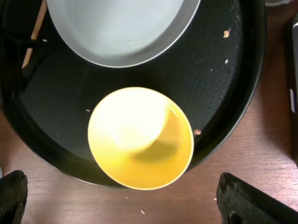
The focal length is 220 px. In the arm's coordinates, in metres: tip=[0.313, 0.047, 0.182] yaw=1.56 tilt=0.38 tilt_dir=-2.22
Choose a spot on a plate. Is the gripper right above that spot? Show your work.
Plate: pixel (123, 18)
Where the gripper would land: (166, 106)
Error right in the picture ≈ -0.058 m
Error up in the picture ≈ 0.102 m
Picture right, in the arm's axes = (cos(yaw), sin(yaw)) = (cos(1.56), sin(1.56)) = (0.011, 1.000)
Picture up, in the arm's axes = (-sin(yaw), cos(yaw)) = (-1.000, 0.011)
Move = error right * picture right + error up * picture up = -0.058 * (0.011, 1.000) + 0.102 * (-1.000, 0.011) = (-0.103, -0.057) m
Target = tip + move = (0.313, 0.047) + (-0.103, -0.057) = (0.210, -0.010) m
Length of the move = sqrt((-0.103)^2 + (-0.057)^2) = 0.118 m
Lined up (within 0.02 m)? 0.118 >= 0.02, so no
